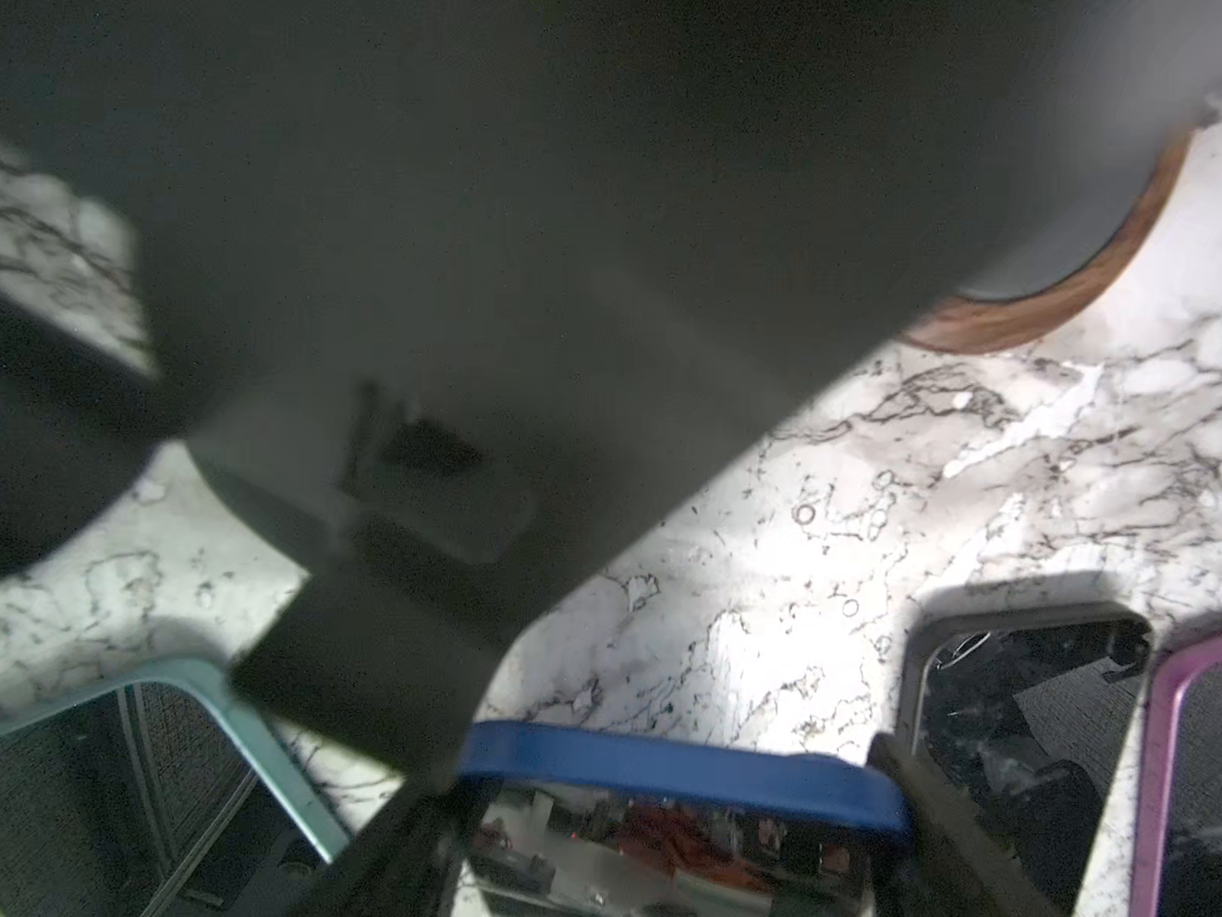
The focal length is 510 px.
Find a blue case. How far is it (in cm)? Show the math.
Position in the image: (812, 788)
Opposite edges: (467, 738), (907, 807)
Size in pixels = sqrt((907 - 467)**2 + (807 - 738)**2) = 445 px
True size ~ 6.7 cm
Depth = focal length * true size / size in pixels = 510 * 6.7 / 445 = 7.7 cm
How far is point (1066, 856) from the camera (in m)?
0.17
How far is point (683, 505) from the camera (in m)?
0.12
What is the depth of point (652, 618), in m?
0.13
